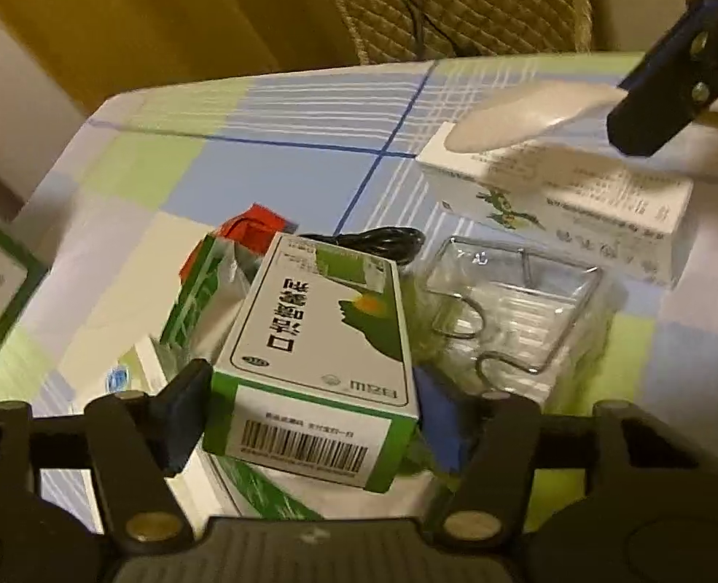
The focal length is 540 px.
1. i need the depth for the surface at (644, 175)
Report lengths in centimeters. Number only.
17.6
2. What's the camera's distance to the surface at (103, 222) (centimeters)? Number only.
42.6
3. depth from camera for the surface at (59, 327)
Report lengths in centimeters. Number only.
37.1
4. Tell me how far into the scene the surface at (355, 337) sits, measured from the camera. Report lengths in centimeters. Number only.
15.1
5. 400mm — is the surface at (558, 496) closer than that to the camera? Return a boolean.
true
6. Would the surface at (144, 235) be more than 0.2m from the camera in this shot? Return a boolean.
true
